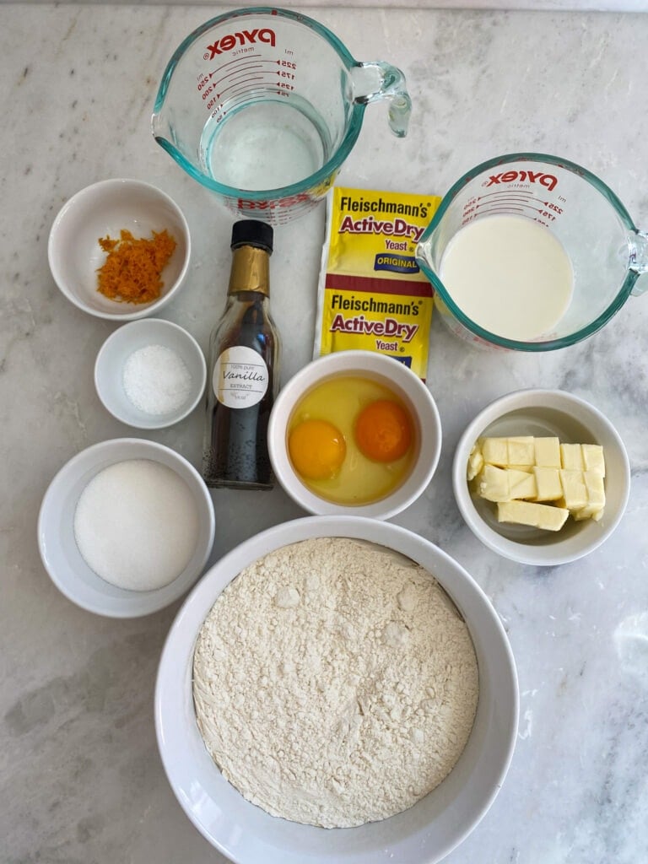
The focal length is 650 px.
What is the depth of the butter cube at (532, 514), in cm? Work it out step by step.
Edge pixels: (496, 508), (566, 521)
Physical size ≈ 4.5 cm
Apparent size = √((566 - 496)² + (521 - 508)²) = 71 px
Depth = focal length · physical size / apparent size = 650 · 4.5 / 71 = 41.2 cm
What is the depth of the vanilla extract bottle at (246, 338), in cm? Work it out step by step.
Edge pixels: (252, 219), (236, 489)
Physical size ≈ 17.7 cm
Apparent size = √((252 - 236)² + (489 - 219)²) = 270 px
Depth = focal length · physical size / apparent size = 650 · 17.7 / 270 = 42.6 cm
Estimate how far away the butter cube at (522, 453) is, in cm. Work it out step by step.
Edge pixels: (520, 436), (520, 469)
Physical size ≈ 2.1 cm
Apparent size = 469 - 436 = 33 px
Depth = focal length · physical size / apparent size = 650 · 2.1 / 33 = 41.4 cm
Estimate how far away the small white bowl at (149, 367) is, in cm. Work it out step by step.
Edge pixels: (93, 374), (206, 374)
Physical size ≈ 7.8 cm
Apparent size = 206 - 93 = 113 px
Depth = focal length · physical size / apparent size = 650 · 7.8 / 113 = 44.9 cm
